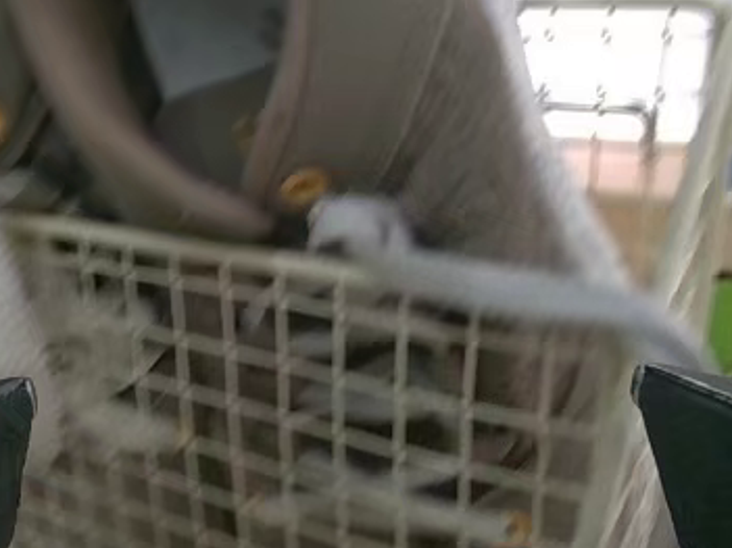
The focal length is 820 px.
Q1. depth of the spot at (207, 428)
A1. 0.177 meters

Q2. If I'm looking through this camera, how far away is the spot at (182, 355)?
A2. 0.167 meters

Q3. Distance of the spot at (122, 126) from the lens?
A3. 0.150 meters

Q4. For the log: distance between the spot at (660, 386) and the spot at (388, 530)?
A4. 0.087 meters

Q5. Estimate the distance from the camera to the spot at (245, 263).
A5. 0.146 meters

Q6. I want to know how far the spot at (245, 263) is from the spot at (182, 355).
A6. 0.033 meters

